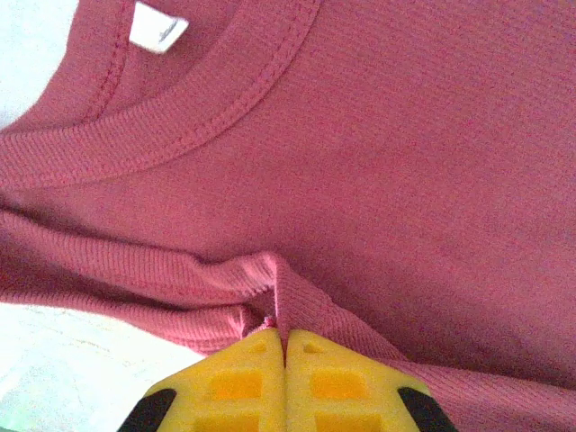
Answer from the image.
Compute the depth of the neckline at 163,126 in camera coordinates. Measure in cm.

11.2 cm.

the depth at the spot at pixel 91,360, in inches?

6.4 in.

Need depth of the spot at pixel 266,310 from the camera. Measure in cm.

13.0 cm.

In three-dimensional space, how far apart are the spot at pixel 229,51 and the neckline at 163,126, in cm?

3.1 cm.

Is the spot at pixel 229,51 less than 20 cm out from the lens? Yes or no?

Yes.

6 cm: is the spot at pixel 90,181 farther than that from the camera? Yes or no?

Yes.

